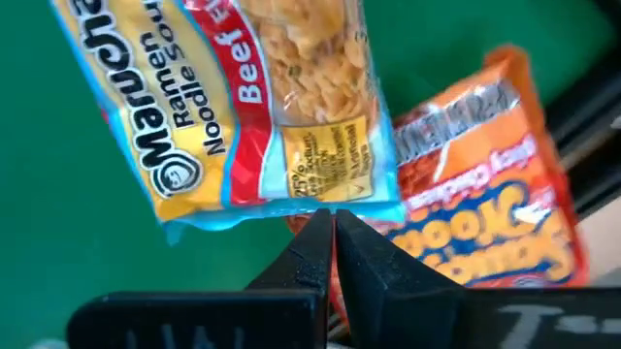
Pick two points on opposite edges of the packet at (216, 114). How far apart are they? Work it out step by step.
True span ~ 11.2 cm
Edges: (105, 114), (386, 114)
Span in the image = 386 - 105 = 281 px
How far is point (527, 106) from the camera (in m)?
0.131
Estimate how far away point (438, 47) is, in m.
0.145
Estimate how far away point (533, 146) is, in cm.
13.3
